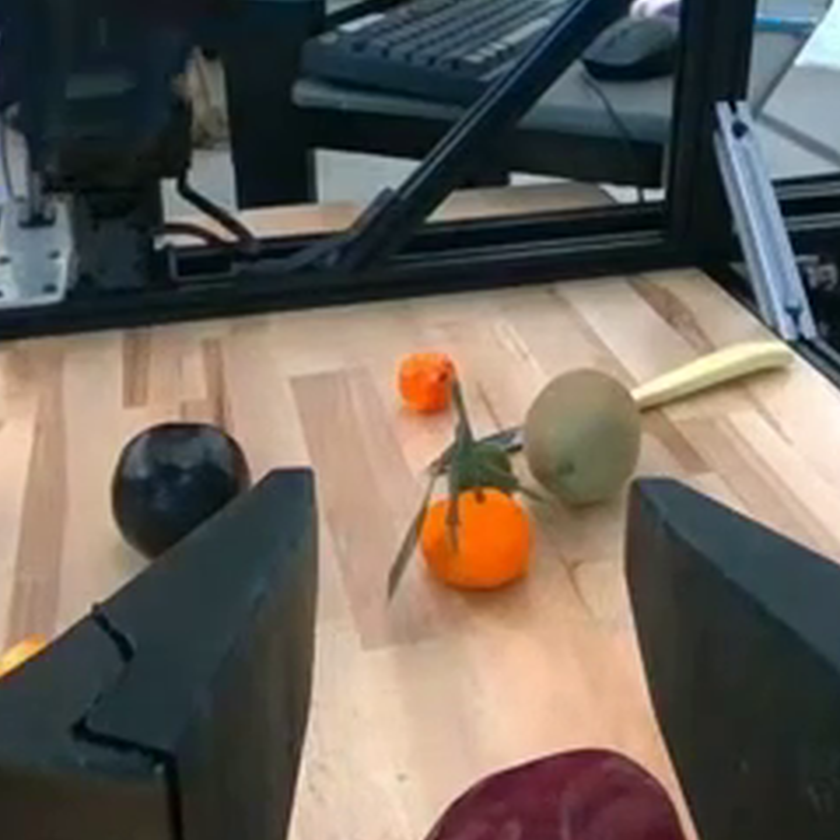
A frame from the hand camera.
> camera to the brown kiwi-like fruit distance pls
roughly 48.6 cm
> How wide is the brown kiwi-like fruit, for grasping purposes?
roughly 4.8 cm
